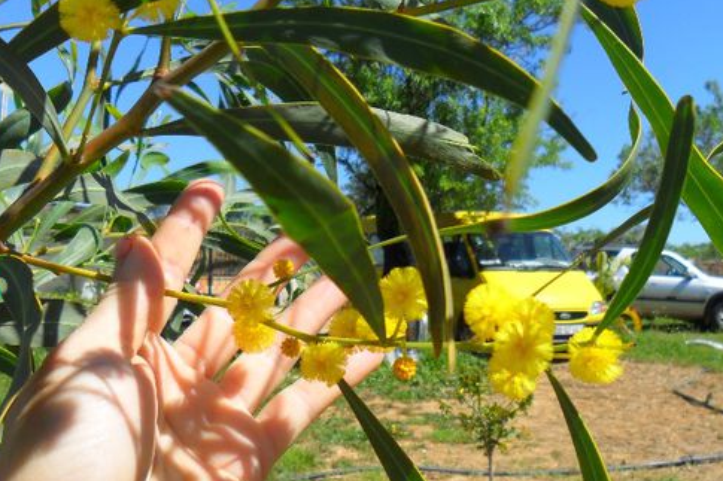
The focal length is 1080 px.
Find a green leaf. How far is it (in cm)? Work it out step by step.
Pixel: (386, 48)
Edges: (136, 30), (597, 155)
Apparent size = √((597 − 136)² + (155 − 30)²) = 478 px
True size ≈ 10.9 cm
Distance = focal length × true size / apparent size = 1080 × 10.9 / 478 = 24.6 cm
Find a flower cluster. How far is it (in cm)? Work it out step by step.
Pixel: (534, 343)
Edges: (464, 317), (619, 373)
Apparent size = √((619 − 464)² + (373 − 317)²) = 165 px
True size ≈ 3.9 cm
Distance = focal length × true size / apparent size = 1080 × 3.9 / 165 = 25.5 cm
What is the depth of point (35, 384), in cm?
31.7
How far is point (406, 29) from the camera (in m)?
0.243
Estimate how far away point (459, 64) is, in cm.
24.4
